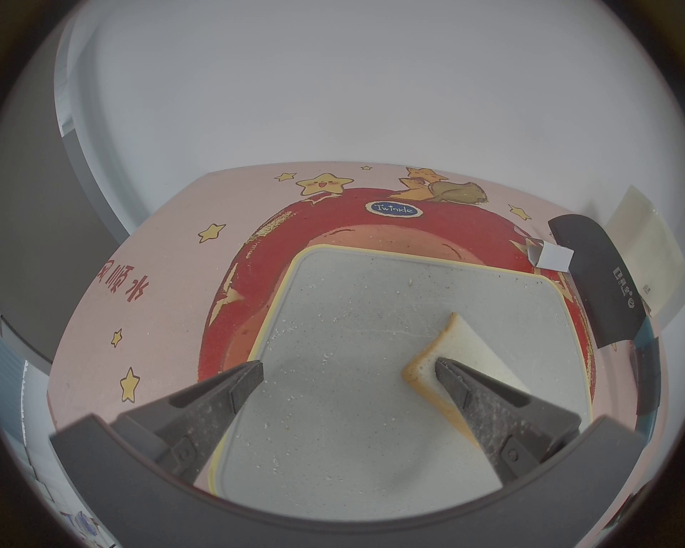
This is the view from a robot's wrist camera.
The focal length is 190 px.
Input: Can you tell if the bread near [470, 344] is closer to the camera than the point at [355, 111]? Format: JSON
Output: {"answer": true}
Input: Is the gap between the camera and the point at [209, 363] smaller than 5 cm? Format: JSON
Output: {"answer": false}
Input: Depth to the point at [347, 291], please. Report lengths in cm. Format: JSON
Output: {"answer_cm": 13.4}
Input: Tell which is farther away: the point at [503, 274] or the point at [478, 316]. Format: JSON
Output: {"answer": "point at [503, 274]"}
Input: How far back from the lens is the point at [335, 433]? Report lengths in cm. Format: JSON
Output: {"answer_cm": 7.7}
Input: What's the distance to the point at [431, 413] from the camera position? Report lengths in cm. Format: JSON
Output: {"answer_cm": 8.0}
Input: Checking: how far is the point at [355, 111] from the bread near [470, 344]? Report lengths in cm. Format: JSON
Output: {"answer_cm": 36.9}
